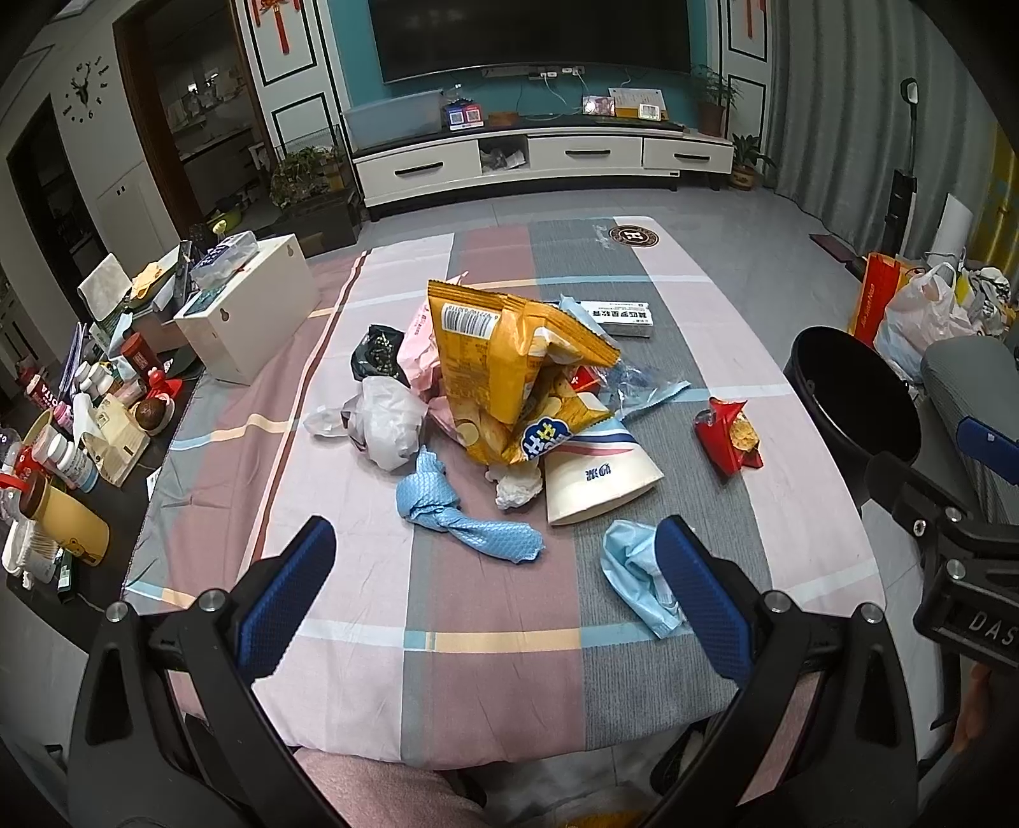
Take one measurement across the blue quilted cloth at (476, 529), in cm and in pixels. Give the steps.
Physical span ~ 10.7 cm
Endpoints: (407, 476), (519, 562)
Span in the image = sqrt((519 - 407)**2 + (562 - 476)**2) = 141 px
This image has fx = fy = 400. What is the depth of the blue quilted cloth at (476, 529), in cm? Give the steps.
Depth = focal length * physical span / span in the image = 400 * 10.7 / 141 = 30.4 cm
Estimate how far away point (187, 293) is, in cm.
50.0
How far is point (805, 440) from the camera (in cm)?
30.4
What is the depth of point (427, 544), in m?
0.295
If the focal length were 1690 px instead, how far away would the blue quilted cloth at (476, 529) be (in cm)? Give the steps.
Depth = focal length * physical span / span in the image = 1690 * 10.7 / 141 = 128.2 cm
